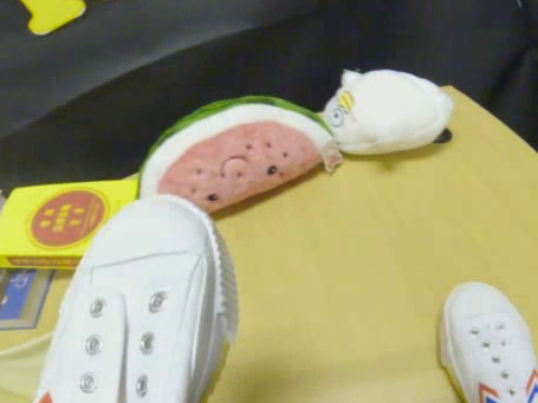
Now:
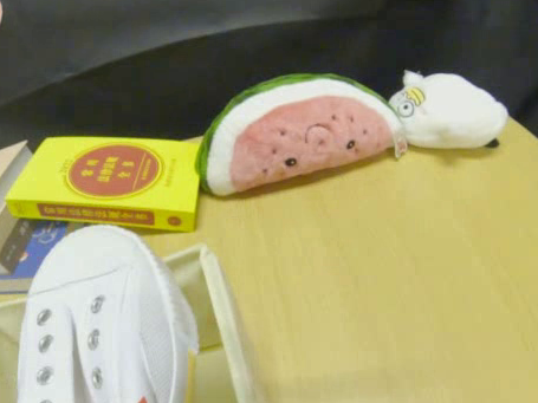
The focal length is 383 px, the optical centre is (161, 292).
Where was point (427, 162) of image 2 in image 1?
[365, 170]
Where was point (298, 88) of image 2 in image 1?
[214, 120]
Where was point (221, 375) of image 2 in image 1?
hidden
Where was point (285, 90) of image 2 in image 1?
[201, 125]
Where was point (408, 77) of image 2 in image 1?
[346, 78]
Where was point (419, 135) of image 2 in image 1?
[352, 144]
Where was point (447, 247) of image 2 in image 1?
[371, 268]
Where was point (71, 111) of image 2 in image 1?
[42, 153]
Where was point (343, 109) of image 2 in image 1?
[259, 135]
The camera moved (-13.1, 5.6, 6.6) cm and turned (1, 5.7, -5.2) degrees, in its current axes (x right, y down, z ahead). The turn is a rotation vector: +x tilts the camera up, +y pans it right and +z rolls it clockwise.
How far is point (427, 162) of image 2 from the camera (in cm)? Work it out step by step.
Match in image 1: (365, 170)
Lens distortion: too large to triangulate
Depth by eye: about 43.8 cm
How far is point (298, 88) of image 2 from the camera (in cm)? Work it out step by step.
Match in image 1: (214, 120)
Lens distortion: too large to triangulate
Depth by eye: about 40.0 cm
